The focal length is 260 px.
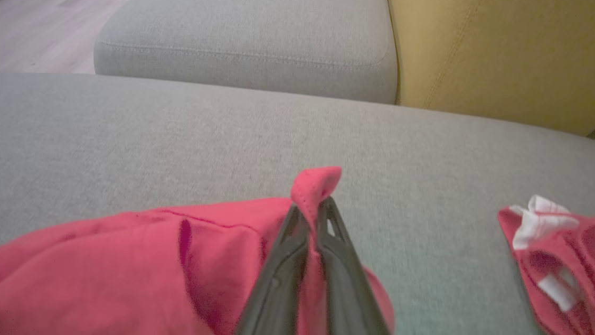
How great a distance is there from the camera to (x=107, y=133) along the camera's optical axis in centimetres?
25.0

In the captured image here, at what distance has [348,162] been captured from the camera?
8.99 inches

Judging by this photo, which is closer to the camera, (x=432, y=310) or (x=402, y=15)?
(x=432, y=310)

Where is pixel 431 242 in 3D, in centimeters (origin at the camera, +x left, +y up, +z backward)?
(-9.7, -5.4, -18.0)

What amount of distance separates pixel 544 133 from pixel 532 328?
0.25m

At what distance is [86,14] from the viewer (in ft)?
4.31

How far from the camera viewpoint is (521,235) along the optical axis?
165mm

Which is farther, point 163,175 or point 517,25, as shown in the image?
point 517,25

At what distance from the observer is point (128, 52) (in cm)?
45.3

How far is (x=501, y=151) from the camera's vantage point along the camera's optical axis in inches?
10.01

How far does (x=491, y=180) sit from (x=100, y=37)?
24.47 inches

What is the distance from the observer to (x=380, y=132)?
26.2 cm

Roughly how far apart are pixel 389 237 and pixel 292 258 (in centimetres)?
12.9

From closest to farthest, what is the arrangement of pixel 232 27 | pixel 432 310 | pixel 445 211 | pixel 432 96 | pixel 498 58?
pixel 432 310, pixel 445 211, pixel 498 58, pixel 432 96, pixel 232 27

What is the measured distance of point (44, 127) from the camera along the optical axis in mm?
258

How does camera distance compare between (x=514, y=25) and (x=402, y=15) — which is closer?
(x=514, y=25)

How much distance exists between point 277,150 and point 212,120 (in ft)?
0.26

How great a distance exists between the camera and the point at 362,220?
0.19 metres

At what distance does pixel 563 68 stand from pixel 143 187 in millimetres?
484

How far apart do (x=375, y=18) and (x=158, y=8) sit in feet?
1.30

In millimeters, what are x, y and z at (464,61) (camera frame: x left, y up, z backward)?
(-221, 141, -338)

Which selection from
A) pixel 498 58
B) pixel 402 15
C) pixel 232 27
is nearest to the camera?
pixel 498 58

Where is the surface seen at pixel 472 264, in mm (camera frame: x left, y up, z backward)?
(-122, -68, -170)
